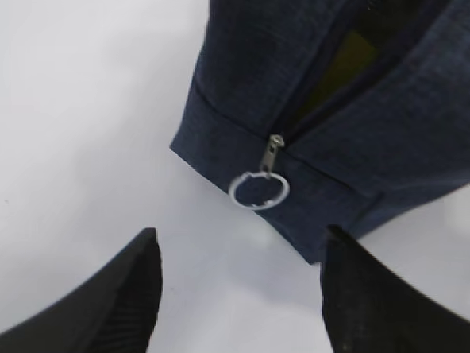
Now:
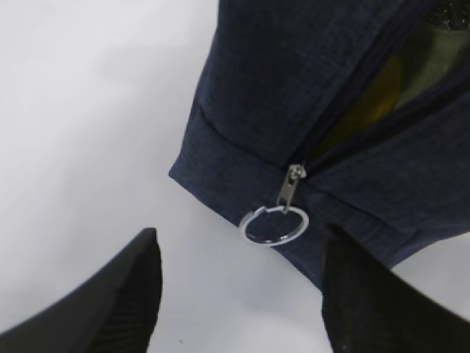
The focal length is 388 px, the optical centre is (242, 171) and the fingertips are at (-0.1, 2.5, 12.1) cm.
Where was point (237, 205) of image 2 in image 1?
[228, 172]
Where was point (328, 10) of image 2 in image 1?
out of view
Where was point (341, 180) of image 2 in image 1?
[312, 148]
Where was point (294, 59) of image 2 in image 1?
[271, 40]
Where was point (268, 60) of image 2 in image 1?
[251, 43]
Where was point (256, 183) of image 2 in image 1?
[243, 151]
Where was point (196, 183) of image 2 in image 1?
[193, 153]
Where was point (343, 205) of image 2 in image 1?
[315, 172]
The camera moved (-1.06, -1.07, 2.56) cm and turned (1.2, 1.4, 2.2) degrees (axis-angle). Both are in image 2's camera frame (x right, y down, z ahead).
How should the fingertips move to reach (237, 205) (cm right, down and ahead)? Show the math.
Match in image 1: (228, 172)
Lens distortion: small
Without the rotation = (228, 172) rotated by (-1.2, -1.4, -2.2) degrees = (219, 181)
Parallax in y = 181 - 205 = -24 px
Pixels from centre = 181 - 171 = 10 px
Depth = (focal length * move down - pixels from centre * move ahead) / parallax = (388 * (-1.07) - 10 * 2.56) / (-24) = (-415.16 - 25.6) / (-24) = -440.76 / (-24) = 18.4 cm
Right of the camera = (x - centre x) * depth / focal length = (237 - 242) * 18.4 / 388 = -0.2 cm
Down from the camera = (y - centre y) * depth / focal length = (205 - 171) * 18.4 / 388 = 1.6 cm
From the fingertips = (right, down, depth) - fingertips = (-0.2, 1.6, 18.4) - (-0.1, 2.5, 12.1) = (-0.1, -0.9, 6.3) cm
Is that point where the fingertips would close? no
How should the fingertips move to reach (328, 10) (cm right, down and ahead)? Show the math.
Match in image 1: out of view, so can't triangulate
Depth ≈ 10.2 cm
Right of the camera = (x - centre x) * depth / focal length = (328 - 242) * 10.2 / 388 = 2.3 cm
Down from the camera = (y - centre y) * depth / focal length = (10 - 171) * 10.2 / 388 = -4.2 cm
From the fingertips = (right, down, depth) - fingertips = (2.3, -4.2, 10.2) - (-0.1, 2.5, 12.1) = (2.4, -6.7, -1.9) cm
Is that point where the fingertips would close? no
